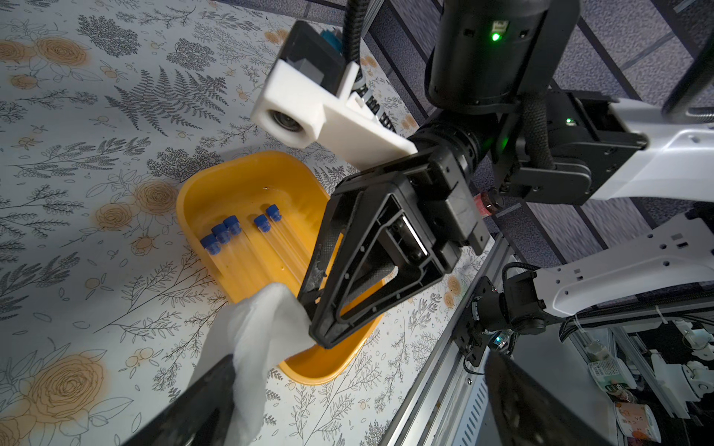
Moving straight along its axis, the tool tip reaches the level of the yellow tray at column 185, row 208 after 16.4cm.
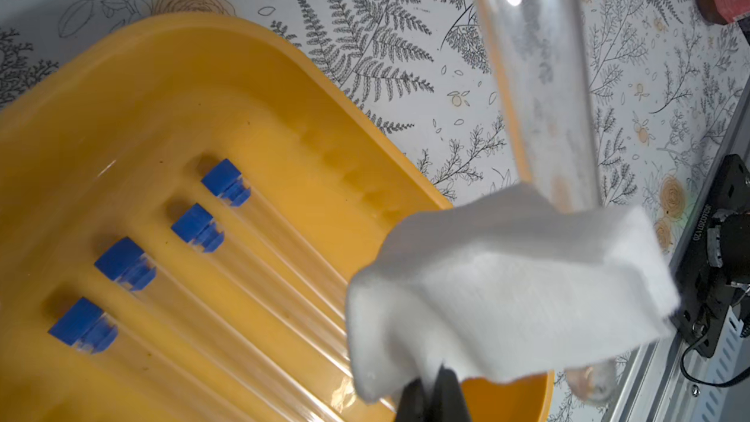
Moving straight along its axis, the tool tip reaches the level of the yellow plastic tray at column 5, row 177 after 5.0cm.
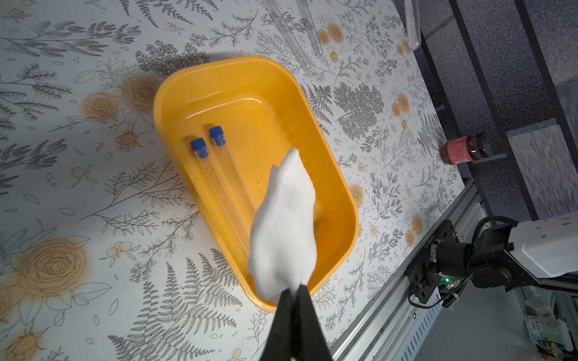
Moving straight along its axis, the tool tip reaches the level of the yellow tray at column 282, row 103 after 22.8cm.
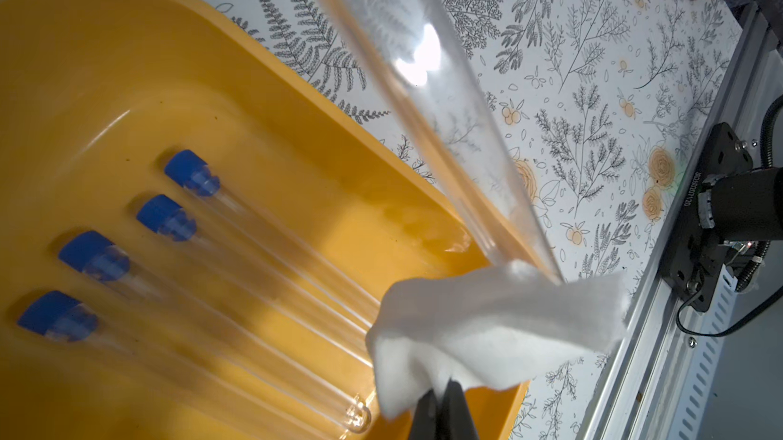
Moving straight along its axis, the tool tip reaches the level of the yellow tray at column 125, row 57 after 8.6cm.
